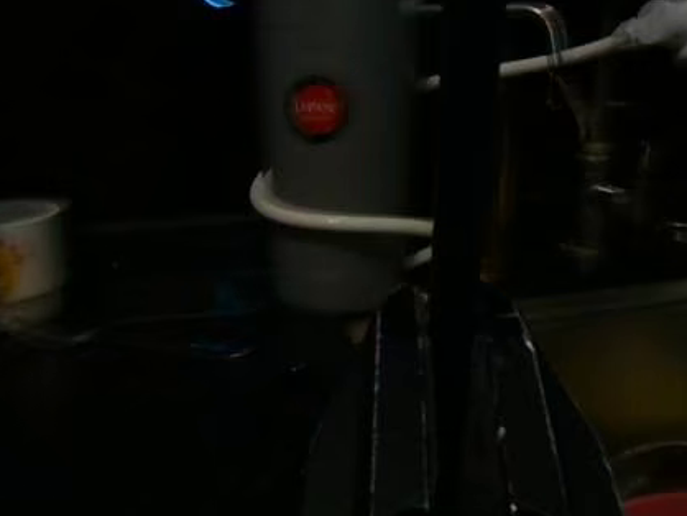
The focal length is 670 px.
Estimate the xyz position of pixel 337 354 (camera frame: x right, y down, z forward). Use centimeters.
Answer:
(-0.4, 6.5, 46.0)

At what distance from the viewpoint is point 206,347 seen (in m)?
0.468

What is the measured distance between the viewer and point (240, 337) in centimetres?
48.4

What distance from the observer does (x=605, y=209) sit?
594 millimetres

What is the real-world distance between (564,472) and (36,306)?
499mm

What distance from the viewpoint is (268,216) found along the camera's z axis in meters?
0.495

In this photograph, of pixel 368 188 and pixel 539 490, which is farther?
pixel 368 188

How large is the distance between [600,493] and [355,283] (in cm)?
44.1

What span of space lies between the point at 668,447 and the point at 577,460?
0.478m

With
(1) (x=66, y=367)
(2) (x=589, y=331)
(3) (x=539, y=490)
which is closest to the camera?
(3) (x=539, y=490)

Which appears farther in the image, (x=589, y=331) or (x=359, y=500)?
(x=589, y=331)

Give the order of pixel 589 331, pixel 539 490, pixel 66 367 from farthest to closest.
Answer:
1. pixel 589 331
2. pixel 66 367
3. pixel 539 490

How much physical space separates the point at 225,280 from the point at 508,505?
20.77 inches

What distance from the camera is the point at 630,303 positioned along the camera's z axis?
578mm

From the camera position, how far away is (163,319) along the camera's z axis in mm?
511

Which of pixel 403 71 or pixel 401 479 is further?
pixel 403 71

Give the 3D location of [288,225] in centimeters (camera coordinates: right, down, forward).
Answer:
(-4.0, -2.5, 50.0)

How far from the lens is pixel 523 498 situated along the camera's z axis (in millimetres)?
66

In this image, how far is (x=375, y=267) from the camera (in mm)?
508

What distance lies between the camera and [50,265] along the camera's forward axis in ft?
1.654

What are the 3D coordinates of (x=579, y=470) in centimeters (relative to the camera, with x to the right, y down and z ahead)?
(2.5, 2.2, 6.9)

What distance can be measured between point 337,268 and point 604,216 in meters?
0.268
